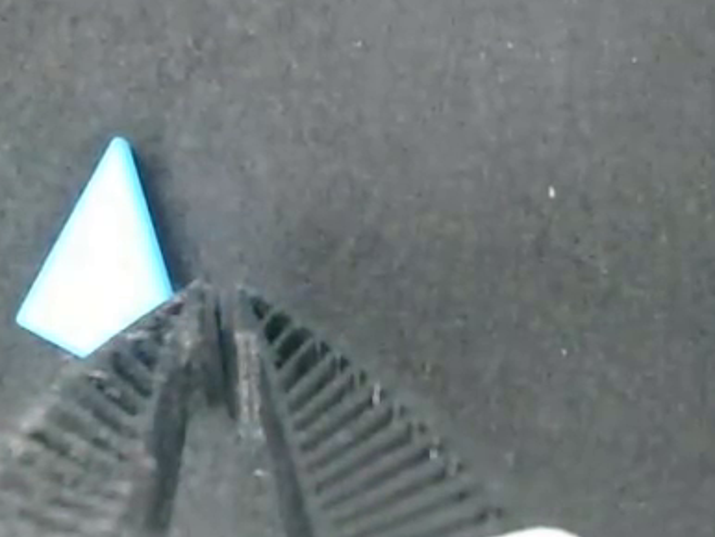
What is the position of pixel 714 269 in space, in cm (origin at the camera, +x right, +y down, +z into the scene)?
(6.5, 0.0, 16.2)

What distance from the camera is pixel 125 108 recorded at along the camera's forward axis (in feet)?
0.470

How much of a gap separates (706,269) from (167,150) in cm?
10.1

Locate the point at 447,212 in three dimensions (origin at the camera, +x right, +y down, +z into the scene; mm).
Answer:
(16, -10, 154)

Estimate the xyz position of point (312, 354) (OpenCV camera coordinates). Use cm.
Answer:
(-0.6, 1.2, 11.7)

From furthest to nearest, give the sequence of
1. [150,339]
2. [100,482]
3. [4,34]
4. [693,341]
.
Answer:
[693,341] > [4,34] > [150,339] > [100,482]

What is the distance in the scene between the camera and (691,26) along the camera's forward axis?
0.522 ft

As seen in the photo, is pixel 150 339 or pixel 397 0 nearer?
pixel 150 339

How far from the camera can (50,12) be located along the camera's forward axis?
14.0 cm

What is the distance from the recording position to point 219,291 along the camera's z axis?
5.82 inches

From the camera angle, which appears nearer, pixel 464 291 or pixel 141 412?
pixel 141 412

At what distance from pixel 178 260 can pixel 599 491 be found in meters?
0.087

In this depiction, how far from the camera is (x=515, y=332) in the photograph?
0.157 metres

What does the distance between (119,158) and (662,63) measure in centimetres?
10.0

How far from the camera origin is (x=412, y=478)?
0.096 meters

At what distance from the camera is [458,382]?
15.6 centimetres

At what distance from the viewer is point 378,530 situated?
0.089m

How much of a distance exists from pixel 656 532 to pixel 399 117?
0.089 meters

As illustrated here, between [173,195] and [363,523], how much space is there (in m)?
0.076

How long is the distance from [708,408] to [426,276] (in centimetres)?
5.8

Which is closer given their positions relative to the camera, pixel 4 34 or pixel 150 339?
pixel 150 339

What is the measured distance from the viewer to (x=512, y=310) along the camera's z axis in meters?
0.157

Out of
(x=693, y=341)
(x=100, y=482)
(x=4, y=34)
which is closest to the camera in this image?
(x=100, y=482)
